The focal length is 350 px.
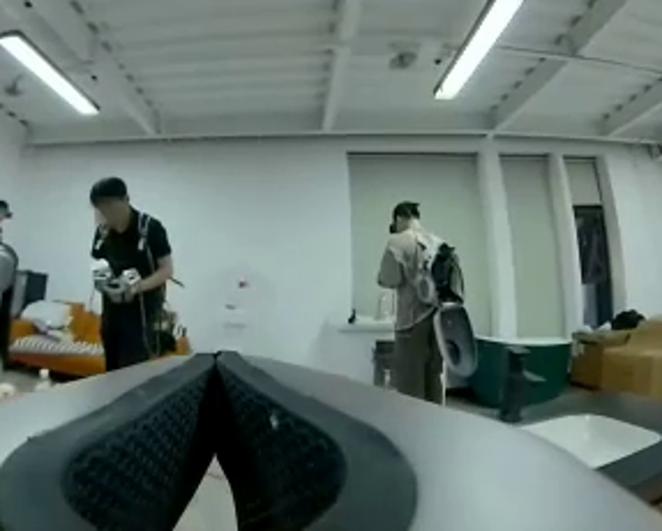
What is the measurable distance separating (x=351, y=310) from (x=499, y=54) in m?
2.48

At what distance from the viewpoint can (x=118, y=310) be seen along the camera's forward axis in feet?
5.35

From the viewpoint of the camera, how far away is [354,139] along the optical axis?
11.995 ft

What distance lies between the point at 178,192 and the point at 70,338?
188.6 cm

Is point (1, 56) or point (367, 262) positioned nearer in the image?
point (1, 56)

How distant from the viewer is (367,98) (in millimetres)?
3201

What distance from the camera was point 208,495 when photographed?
1603 mm

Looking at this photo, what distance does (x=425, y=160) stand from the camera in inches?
151.09

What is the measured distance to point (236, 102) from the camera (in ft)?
10.16

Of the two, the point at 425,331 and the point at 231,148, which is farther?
the point at 231,148

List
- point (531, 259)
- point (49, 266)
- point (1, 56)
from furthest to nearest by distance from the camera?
point (531, 259), point (49, 266), point (1, 56)

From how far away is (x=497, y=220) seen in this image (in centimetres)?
376.7

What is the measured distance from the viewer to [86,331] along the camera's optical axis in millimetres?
2996

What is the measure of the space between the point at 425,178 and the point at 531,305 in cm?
180.2

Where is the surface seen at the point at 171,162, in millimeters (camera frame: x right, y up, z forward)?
(-1685, 1087, 3372)

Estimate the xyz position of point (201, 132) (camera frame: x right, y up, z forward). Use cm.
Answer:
(-130.6, 137.7, 328.3)

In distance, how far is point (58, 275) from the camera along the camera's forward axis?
3.11m

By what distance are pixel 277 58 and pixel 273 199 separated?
4.708 ft

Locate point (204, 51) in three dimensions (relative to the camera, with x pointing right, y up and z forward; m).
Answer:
(-0.906, 1.644, 2.236)

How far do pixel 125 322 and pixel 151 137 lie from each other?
98.71 inches

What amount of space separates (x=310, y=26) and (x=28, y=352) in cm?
372.0

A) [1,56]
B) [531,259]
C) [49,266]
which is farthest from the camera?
[531,259]

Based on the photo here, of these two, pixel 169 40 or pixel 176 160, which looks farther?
pixel 176 160
